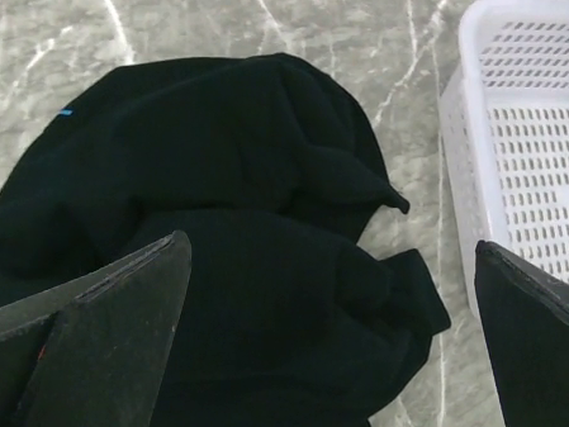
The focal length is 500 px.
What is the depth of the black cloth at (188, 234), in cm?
30.7
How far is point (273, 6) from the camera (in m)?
0.399
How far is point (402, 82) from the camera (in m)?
0.428
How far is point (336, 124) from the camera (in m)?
0.337
